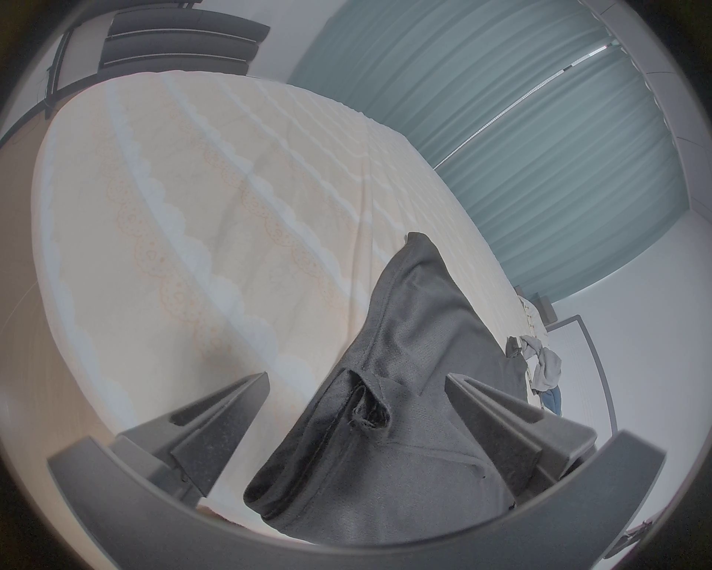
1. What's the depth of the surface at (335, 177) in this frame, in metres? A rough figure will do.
I'd say 0.22 metres.
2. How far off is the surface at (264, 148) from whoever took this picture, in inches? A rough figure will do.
I'd estimate 6 inches.
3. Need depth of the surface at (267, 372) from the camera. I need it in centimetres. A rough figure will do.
Somewhere near 9 centimetres.
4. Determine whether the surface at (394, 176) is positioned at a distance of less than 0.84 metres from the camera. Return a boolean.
true
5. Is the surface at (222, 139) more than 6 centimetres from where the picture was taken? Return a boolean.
true
